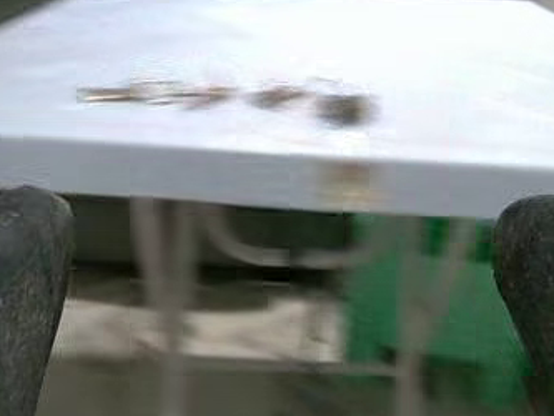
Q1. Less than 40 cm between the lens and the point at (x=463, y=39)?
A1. no

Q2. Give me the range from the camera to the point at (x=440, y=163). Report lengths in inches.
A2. Estimated at 17.5 in.

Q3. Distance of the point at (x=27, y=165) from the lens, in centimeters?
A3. About 44.7 cm from the camera.

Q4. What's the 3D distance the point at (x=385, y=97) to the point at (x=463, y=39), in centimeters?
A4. About 31.5 cm, straight-line.

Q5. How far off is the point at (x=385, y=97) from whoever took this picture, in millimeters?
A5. 569 mm, roughly.

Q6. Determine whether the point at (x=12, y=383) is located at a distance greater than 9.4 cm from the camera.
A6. no

